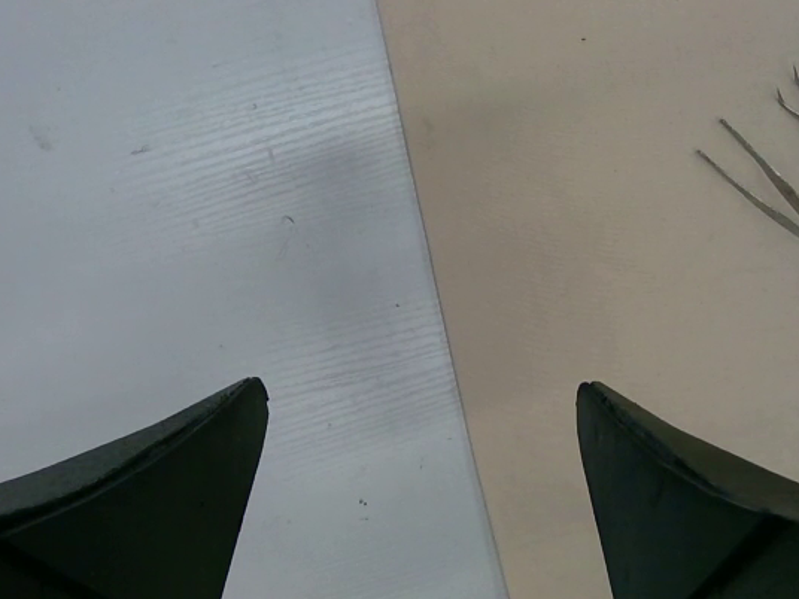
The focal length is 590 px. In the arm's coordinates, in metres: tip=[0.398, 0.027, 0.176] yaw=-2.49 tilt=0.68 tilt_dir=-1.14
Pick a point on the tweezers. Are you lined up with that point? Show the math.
Tweezers: at (792, 197)
Where the gripper would land if lowered straight down: (382, 291)
Offset right in the image: about 0.232 m
Offset up in the image: about 0.050 m
Image right, in the arm's axes = (cos(yaw), sin(yaw)) = (cos(-2.49), sin(-2.49)) = (-0.795, -0.606)
Image up, in the arm's axes = (-sin(yaw), cos(yaw)) = (0.606, -0.795)
Move = offset right * image right + offset up * image up = 0.232 * (-0.795, -0.606) + 0.050 * (0.606, -0.795) = (-0.154, -0.180) m
New position = tip + move = (0.398, 0.027) + (-0.154, -0.180) = (0.244, -0.153) m
Distance to move = sqrt((-0.154)^2 + (-0.180)^2) = 0.237 m
Lined up (within 0.02 m)? 0.237 >= 0.02, so no
